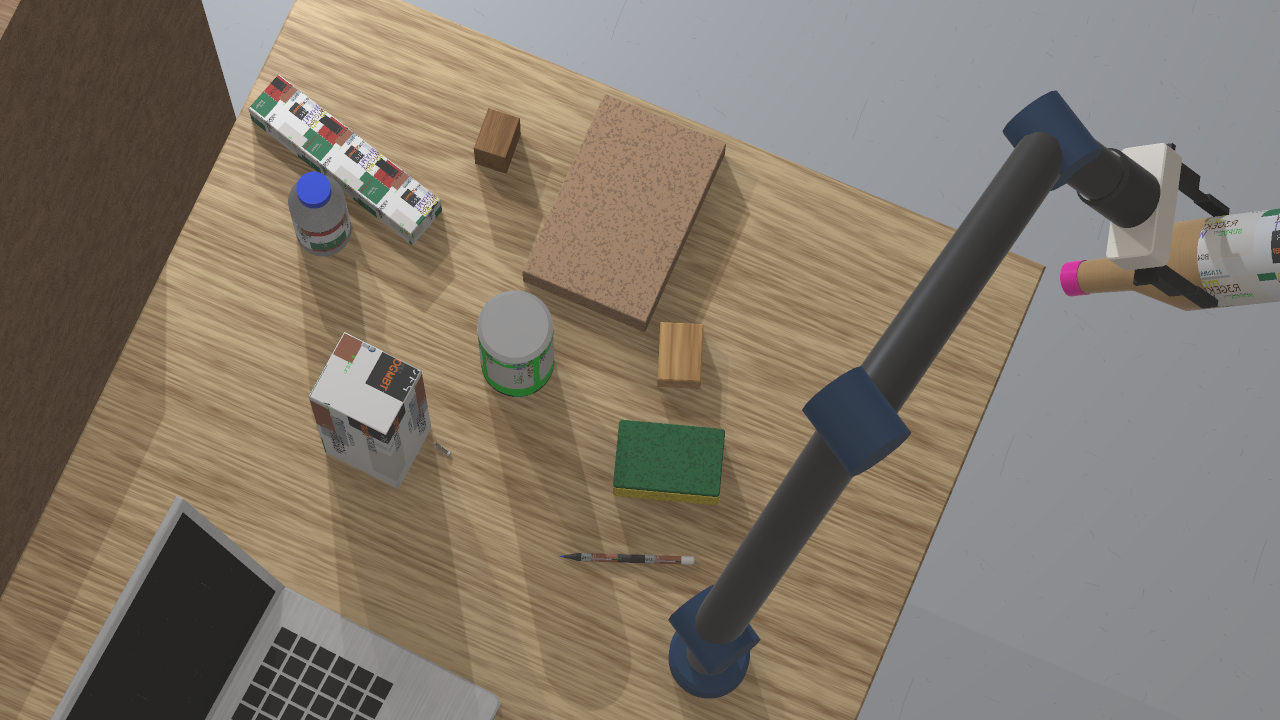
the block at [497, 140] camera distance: 3.06 m
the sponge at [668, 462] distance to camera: 2.98 m
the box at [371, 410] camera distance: 2.83 m
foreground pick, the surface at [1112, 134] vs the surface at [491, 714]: the surface at [491, 714]
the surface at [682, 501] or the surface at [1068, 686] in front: the surface at [682, 501]
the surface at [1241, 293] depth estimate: 2.78 m
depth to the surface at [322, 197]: 2.96 m
